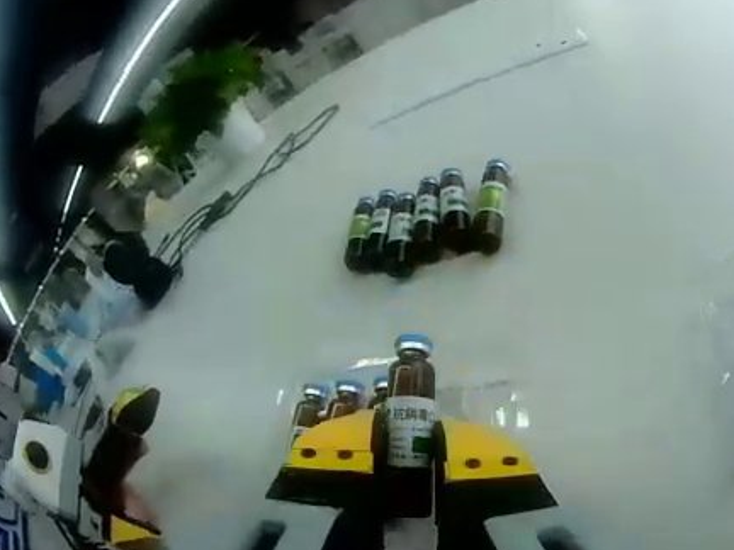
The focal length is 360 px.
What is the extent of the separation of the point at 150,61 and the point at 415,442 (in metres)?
5.70

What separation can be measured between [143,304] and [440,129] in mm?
582

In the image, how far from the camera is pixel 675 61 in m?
0.18

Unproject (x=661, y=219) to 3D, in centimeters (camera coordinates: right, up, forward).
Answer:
(14.4, 2.5, 13.2)

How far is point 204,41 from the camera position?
13.225ft

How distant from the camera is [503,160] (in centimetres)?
21.5

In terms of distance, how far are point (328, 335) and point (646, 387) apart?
18.7 centimetres

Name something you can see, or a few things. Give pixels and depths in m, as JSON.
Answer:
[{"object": "medicine bottle", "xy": [412, 404], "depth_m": 0.112}]

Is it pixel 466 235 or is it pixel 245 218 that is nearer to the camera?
pixel 466 235

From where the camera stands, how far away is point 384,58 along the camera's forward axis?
696mm

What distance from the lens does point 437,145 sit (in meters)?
0.31

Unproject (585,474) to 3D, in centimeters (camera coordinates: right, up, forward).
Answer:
(7.5, -7.6, 9.9)

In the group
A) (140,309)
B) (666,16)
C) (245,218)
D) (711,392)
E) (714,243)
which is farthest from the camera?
(140,309)

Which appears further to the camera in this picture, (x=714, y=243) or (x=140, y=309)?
(x=140, y=309)

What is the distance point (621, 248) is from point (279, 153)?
0.60 metres

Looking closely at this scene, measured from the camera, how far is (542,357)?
13.9 cm

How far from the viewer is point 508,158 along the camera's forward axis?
0.23 metres

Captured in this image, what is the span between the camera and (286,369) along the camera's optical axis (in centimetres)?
24.3
